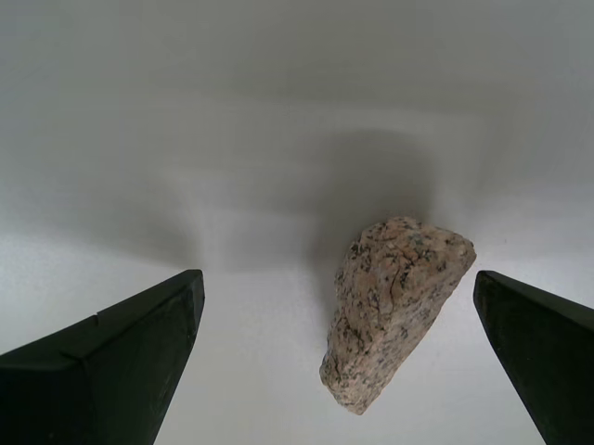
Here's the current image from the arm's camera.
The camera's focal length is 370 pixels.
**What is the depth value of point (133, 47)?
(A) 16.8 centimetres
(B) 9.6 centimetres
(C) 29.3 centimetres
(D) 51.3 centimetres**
B

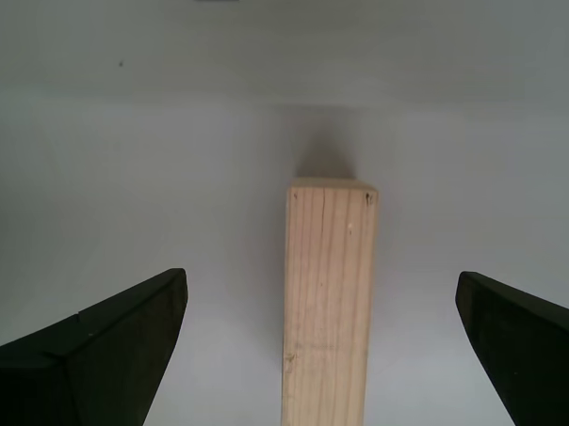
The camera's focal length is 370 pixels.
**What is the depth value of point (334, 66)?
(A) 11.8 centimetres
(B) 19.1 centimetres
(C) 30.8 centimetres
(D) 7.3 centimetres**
B

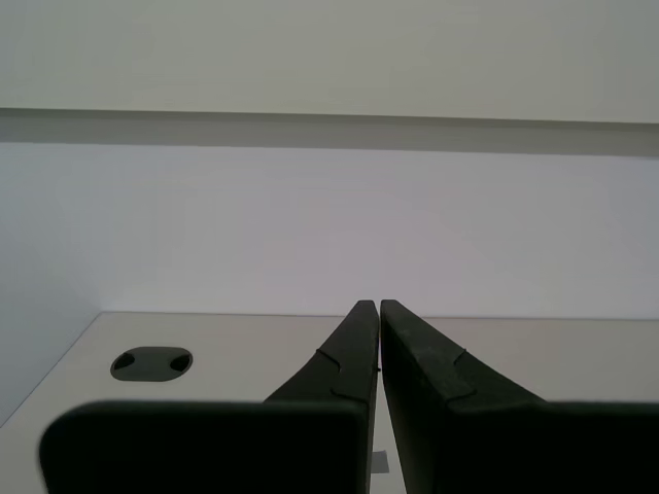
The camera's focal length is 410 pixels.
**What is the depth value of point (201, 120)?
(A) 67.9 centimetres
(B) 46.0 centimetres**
B

